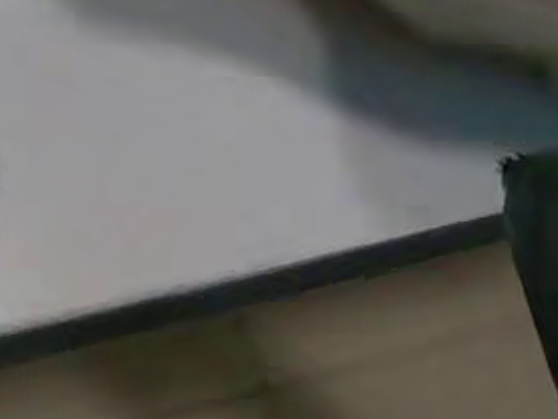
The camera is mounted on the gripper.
Depth comparison of point [23, 319] and point [357, 107]: the farther is point [357, 107].
The camera sees point [166, 25] at a depth of 0.250 m.
The distance from the camera to point [285, 184] comes out to 0.225 m.
Point [409, 148] appears at a camera distance of 0.239 m.
The Euclidean distance from point [285, 184] to point [409, 148] measures 0.040 m.
From where the picture was taken, point [182, 176] is about 0.220 m away.
The range from the camera to point [202, 162] is 0.223 m.
